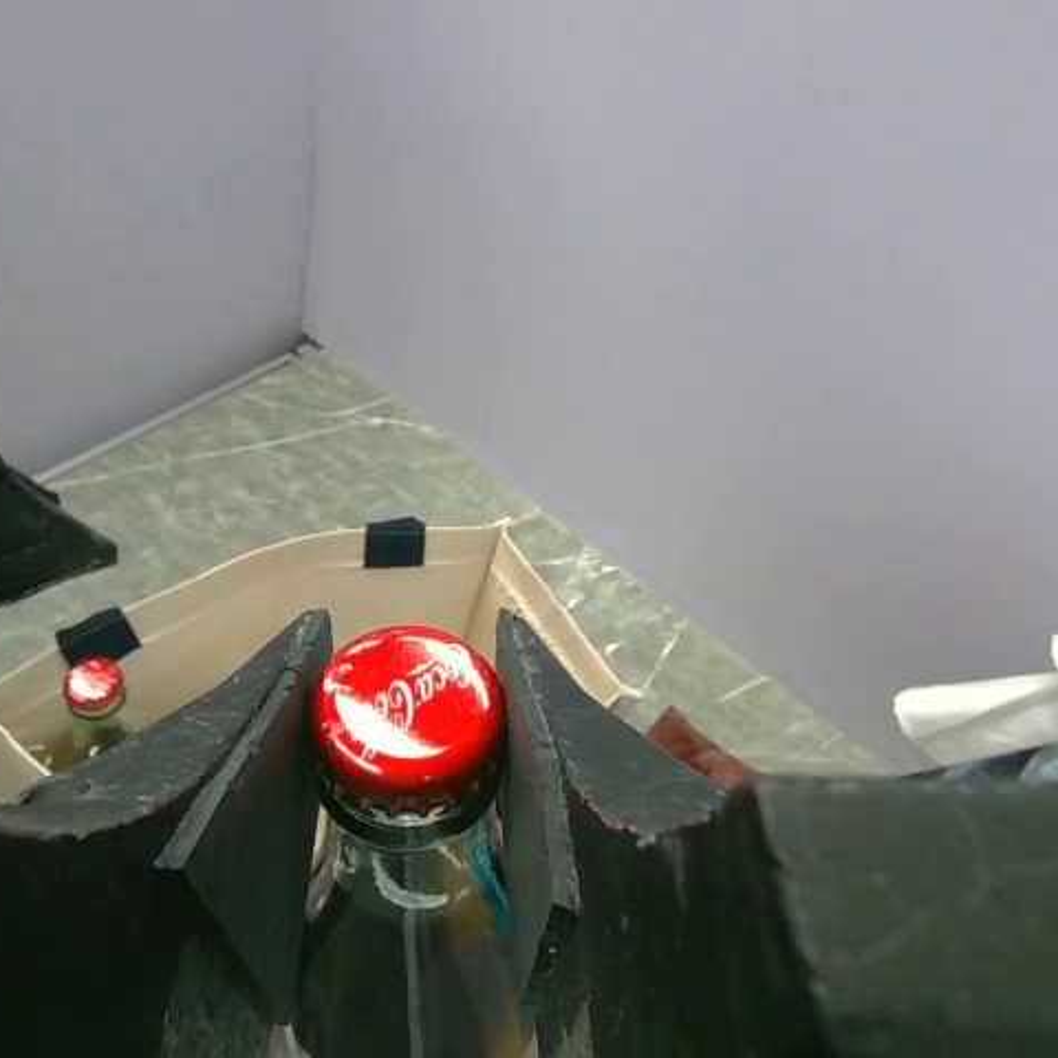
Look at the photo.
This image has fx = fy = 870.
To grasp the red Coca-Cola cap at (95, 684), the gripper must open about 3 centimetres.
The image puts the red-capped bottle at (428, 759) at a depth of 8 centimetres.
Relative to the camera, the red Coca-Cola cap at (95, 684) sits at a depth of 41 centimetres.
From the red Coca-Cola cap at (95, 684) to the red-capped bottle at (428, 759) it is 37 centimetres.
